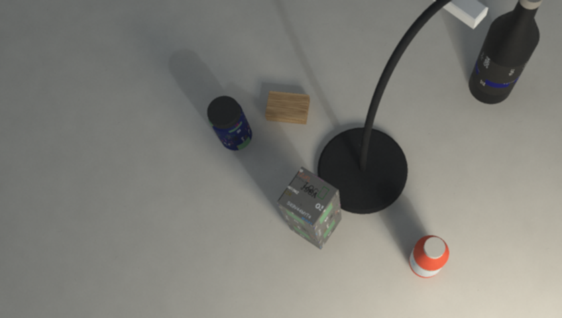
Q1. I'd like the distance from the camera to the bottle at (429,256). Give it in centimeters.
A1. Roughly 93.7 cm.

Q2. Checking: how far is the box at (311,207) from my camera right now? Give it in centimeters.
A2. Roughly 91.6 cm.

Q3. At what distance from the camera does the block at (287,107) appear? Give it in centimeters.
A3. Roughly 115.5 cm.

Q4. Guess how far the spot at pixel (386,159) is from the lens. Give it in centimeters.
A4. Roughly 111.1 cm.

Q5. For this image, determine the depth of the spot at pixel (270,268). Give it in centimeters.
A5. Roughly 109.4 cm.

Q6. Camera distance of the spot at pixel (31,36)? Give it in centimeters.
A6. Roughly 129.6 cm.

